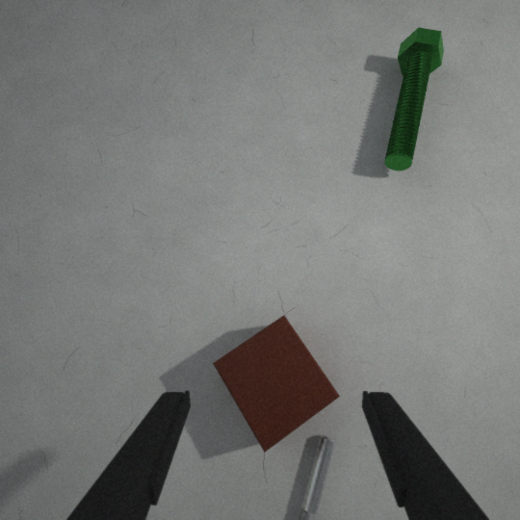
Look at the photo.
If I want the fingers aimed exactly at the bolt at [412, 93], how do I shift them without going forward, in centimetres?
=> right by 10.5 cm, up by 12.0 cm
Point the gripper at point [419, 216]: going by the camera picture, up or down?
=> up
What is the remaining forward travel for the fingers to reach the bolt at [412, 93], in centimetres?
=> 19.9 cm
